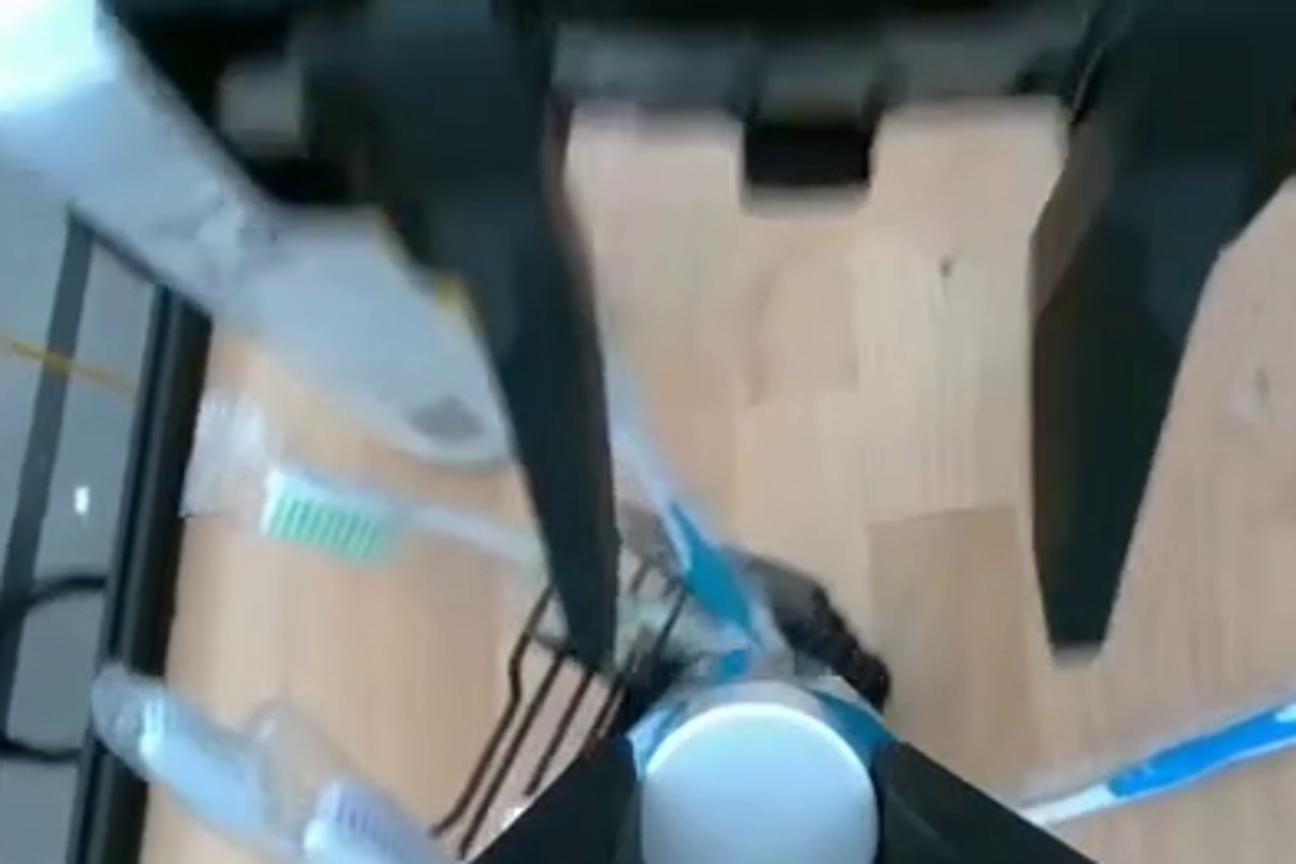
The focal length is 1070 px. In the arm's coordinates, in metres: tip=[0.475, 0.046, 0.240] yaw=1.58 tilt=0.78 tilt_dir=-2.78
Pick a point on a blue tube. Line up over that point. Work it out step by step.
Blue tube: pixel (753, 809)
Spot straight below the gripper: (753, 780)
Gap right in the picture ≈ 0.004 m
Gap up in the picture ≈ -0.006 m
Picture right, in the arm's axes = (cos(yaw), sin(yaw)) = (cos(1.58), sin(1.58)) = (-0.009, 1.000)
Picture up, in the arm's axes = (-sin(yaw), cos(yaw)) = (-1.000, -0.009)
Move = gap right × picture right + gap up × picture up = 0.004 × (-0.009, 1.000) + (-0.006) × (-1.000, -0.009) = (0.006, 0.004) m
Target = tip + move = (0.475, 0.046) + (0.006, 0.004) = (0.481, 0.050) m
Length of the move = √(0.006² + 0.004²) = 0.007 m
Lined up before moving (within 0.02 m)? 0.007 < 0.02, so yes
